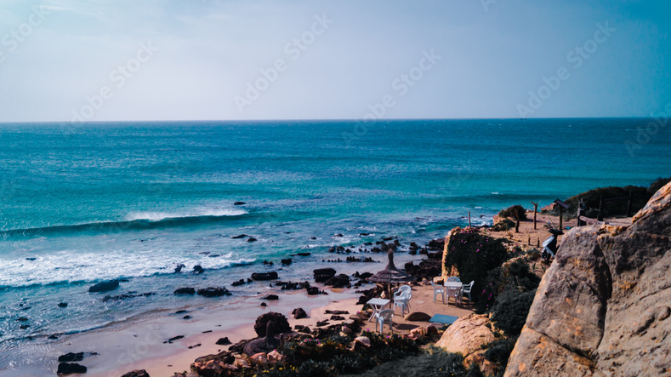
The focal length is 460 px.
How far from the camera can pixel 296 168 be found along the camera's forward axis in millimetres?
71401

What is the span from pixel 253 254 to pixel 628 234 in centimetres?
2542

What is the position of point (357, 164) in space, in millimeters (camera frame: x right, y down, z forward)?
(3627, -3904, 75344)

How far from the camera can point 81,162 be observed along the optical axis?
74.2m

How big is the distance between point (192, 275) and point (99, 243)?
10450mm

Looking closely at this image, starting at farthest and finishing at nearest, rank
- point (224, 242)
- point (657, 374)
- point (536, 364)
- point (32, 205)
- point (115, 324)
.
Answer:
point (32, 205), point (224, 242), point (115, 324), point (536, 364), point (657, 374)

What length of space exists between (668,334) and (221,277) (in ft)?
74.1

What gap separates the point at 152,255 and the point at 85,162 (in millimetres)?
55087

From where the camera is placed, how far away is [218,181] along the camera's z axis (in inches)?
2280

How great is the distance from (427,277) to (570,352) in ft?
57.8

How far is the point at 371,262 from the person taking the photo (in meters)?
27.6

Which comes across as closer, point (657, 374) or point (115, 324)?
point (657, 374)

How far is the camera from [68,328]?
61.0 ft

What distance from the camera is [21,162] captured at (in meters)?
72.5

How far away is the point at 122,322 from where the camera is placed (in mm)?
19103

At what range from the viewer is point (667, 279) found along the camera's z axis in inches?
202

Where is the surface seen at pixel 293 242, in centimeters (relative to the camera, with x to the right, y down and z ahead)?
(-294, 378, 3207)

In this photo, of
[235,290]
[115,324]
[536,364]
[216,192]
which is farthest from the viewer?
[216,192]

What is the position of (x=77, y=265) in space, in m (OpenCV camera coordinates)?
(-14.98, 4.51, 26.39)

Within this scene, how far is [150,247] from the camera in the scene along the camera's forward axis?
30753 millimetres

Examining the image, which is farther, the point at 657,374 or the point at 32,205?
the point at 32,205

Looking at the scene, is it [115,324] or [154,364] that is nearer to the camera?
[154,364]

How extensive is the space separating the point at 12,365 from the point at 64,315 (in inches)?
166
